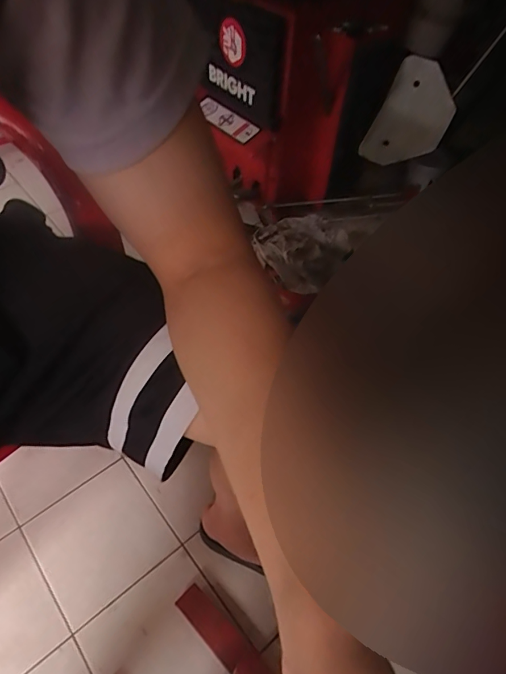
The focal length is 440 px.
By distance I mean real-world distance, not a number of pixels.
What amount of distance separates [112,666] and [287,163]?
105.9 centimetres

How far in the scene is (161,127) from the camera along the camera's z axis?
9.30 inches

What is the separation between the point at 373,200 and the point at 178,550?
2.959 ft

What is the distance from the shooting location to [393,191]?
3.643 feet

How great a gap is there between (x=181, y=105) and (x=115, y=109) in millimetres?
36

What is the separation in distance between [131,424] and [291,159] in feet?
2.951

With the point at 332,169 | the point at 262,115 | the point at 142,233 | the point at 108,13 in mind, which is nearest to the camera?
the point at 108,13

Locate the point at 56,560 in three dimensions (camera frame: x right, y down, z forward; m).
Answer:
(-0.324, 0.368, 0.726)

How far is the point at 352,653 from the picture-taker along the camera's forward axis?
0.570 feet

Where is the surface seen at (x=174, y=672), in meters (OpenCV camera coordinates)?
(-0.112, 0.479, 0.629)

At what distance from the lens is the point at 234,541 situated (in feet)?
2.163

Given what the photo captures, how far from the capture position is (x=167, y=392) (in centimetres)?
35.3

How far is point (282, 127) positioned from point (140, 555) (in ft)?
3.104

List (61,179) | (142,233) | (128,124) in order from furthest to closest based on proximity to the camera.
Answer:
1. (61,179)
2. (142,233)
3. (128,124)

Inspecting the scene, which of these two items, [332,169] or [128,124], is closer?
[128,124]

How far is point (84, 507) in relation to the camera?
2.567 ft

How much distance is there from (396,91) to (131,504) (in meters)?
0.998

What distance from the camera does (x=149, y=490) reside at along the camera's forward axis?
798mm

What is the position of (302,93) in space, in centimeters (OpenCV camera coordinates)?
(10.8, -53.1, 96.0)

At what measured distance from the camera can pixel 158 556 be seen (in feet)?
2.417

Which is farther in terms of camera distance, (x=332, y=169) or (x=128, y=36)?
(x=332, y=169)

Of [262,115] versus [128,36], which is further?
[262,115]

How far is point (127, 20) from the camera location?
0.198m
